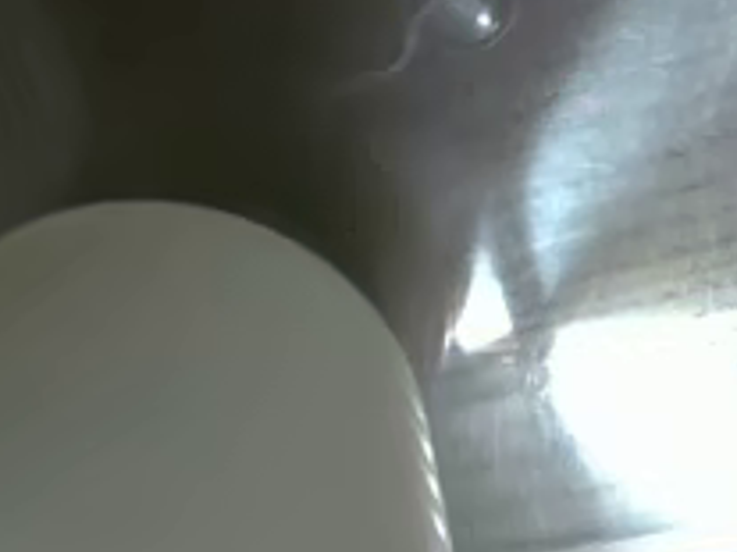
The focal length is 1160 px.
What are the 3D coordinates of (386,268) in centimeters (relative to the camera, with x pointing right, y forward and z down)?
(0.2, 14.1, -0.1)

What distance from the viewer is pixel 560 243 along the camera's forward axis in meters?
0.137

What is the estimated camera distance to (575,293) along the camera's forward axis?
14.0 cm

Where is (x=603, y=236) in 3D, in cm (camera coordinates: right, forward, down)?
(2.8, 13.6, -0.5)

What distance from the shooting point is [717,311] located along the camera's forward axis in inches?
5.45

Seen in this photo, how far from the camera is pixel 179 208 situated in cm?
14.0

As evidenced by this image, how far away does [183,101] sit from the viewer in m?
0.135

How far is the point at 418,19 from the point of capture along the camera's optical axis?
0.418 ft

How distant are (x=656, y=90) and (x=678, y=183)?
0.038 feet

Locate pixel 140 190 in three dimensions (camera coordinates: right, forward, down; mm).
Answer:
(-27, 140, -10)

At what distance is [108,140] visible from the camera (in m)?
0.138

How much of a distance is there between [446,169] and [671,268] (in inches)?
1.16

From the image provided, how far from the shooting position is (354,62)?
13.0 cm

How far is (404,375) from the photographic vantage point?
14.7cm

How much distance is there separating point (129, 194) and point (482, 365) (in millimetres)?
48
